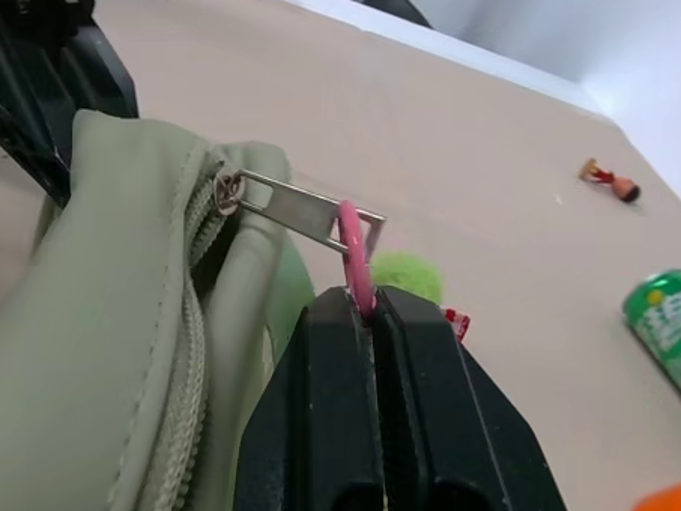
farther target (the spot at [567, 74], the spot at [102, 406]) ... the spot at [567, 74]
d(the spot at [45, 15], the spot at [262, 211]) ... 93 mm
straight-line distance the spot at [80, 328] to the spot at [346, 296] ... 40 mm
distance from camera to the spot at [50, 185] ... 135 mm
